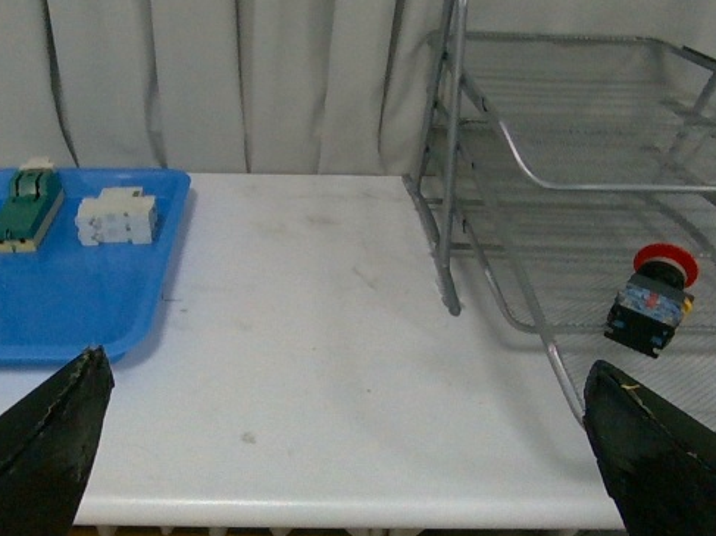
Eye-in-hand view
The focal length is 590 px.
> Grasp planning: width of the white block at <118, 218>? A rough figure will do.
Roughly 81 mm
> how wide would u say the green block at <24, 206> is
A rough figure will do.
Roughly 55 mm
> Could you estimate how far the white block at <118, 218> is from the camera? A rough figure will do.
Roughly 607 mm
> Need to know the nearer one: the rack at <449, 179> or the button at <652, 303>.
The button
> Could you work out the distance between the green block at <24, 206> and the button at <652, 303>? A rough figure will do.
Roughly 579 mm
